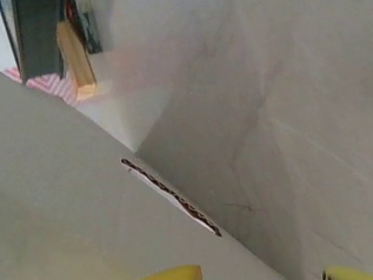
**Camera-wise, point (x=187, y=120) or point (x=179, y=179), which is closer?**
point (x=187, y=120)

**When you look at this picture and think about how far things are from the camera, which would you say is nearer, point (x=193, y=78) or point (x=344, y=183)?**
point (x=344, y=183)

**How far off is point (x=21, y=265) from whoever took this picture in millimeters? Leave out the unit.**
102

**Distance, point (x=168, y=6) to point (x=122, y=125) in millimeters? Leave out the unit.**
157

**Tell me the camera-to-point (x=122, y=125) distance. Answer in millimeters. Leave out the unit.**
342

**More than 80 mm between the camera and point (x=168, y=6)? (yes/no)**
Yes

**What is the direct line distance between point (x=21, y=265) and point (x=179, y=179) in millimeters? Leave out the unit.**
154

